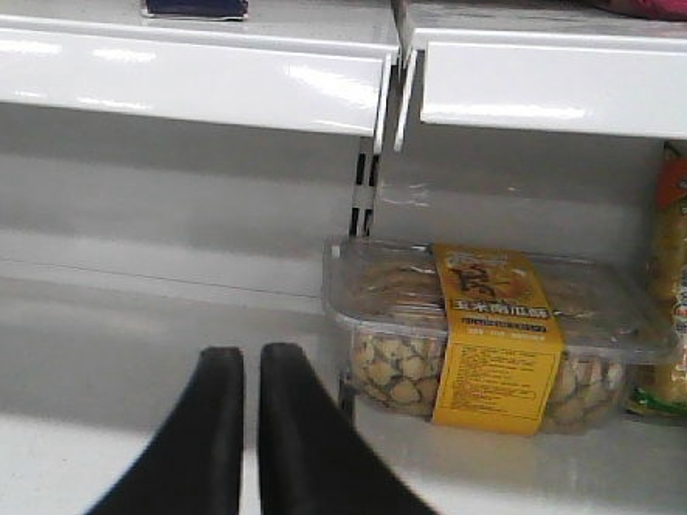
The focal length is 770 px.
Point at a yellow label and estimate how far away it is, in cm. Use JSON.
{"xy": [504, 337], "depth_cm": 50.9}
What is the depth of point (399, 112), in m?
0.28
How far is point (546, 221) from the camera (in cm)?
64.2
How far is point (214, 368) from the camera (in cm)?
10.8
